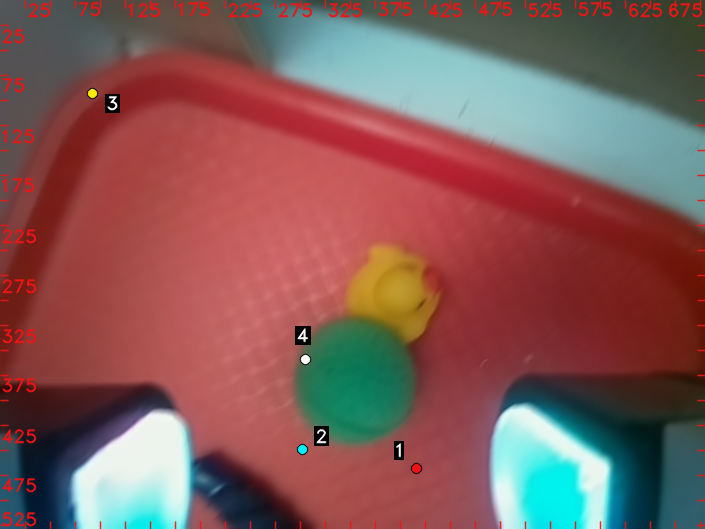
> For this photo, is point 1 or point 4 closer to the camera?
point 4
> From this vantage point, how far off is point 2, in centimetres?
15.8
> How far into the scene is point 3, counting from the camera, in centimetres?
16.4
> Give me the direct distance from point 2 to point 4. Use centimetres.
5.1
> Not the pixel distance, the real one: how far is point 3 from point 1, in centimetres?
20.4
